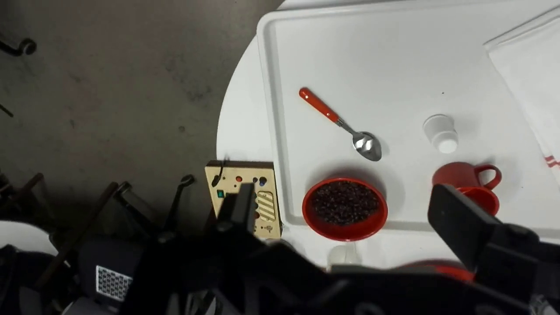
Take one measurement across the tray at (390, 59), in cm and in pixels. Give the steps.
True span ≈ 43.8 cm
Edge pixels: (269, 120), (523, 118)
Span in pixels = √((523 − 269)² + (120 − 118)²) = 254 px
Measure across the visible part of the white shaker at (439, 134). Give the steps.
True span ≈ 4.3 cm
Edge pixels: (428, 138), (454, 129)
Span in pixels = √((454 − 428)² + (138 − 129)²) = 28 px
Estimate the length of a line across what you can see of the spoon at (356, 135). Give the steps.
True span ≈ 17.3 cm
Edge pixels: (316, 96), (380, 158)
Span in pixels = √((380 − 316)² + (158 − 96)²) = 89 px
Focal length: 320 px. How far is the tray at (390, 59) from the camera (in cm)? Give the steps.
Depth = focal length × true span ÷ span in pixels = 320 × 43.8 ÷ 254 = 55.2 cm
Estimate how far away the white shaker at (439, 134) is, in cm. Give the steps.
Depth = focal length × true span ÷ span in pixels = 320 × 4.3 ÷ 28 = 49.1 cm
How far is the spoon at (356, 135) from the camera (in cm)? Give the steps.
Depth = focal length × true span ÷ span in pixels = 320 × 17.3 ÷ 89 = 62.2 cm
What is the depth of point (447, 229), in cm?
14.6
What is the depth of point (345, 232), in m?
0.708
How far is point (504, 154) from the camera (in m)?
0.570
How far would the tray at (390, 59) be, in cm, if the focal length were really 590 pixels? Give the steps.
Depth = focal length × true span ÷ span in pixels = 590 × 43.8 ÷ 254 = 101.7 cm
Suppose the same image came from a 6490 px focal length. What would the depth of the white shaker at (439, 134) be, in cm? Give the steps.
Depth = focal length × true span ÷ span in pixels = 6490 × 4.3 ÷ 28 = 996.7 cm
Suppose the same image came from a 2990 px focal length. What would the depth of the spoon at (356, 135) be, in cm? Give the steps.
Depth = focal length × true span ÷ span in pixels = 2990 × 17.3 ÷ 89 = 581.2 cm
